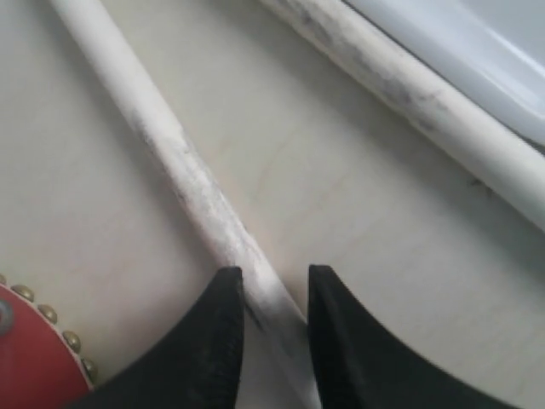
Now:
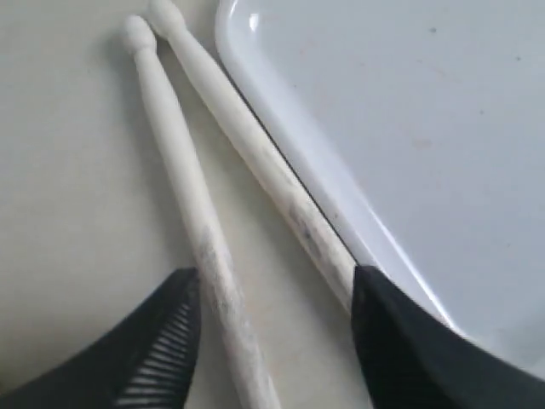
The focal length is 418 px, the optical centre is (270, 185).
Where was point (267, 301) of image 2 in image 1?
[284, 130]
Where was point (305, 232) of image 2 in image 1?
[306, 23]
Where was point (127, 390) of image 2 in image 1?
on the gripper
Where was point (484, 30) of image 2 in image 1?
out of view
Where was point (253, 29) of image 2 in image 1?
out of view
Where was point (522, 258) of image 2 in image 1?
out of view
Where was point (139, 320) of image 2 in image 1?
on the gripper
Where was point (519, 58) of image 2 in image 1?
out of view
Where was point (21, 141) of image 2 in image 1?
out of view
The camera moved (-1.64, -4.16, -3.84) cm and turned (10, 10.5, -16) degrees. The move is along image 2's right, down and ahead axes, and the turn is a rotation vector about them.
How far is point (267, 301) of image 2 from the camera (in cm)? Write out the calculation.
Same point in image 1: (284, 130)
Lens distortion: small
Without the rotation = (284, 130) rotated by (-10, -10.5, 16) degrees = (212, 198)
Shift in y = 198 - 301 = -103 px
Pixels from centre = 198 - 185 = 13 px
Depth = (focal length * move down - pixels from centre * move ahead) / shift = (418 * (-4.16) - 13 * (-3.84)) / (-103) = (-1738.88 - (-49.92)) / (-103) = -1688.96 / (-103) = 16.4 cm
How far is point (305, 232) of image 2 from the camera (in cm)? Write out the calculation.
Same point in image 1: (306, 23)
Lens distortion: small
Without the rotation = (306, 23) rotated by (-10, -10.5, 16) degrees = (261, 107)
Shift in y = 107 - 232 = -125 px
Pixels from centre = 107 - 185 = -78 px
Depth = (focal length * move down - pixels from centre * move ahead) / shift = (418 * (-4.16) - (-78) * (-3.84)) / (-125) = (-1738.88 - 299.52) / (-125) = -2038.4 / (-125) = 16.3 cm
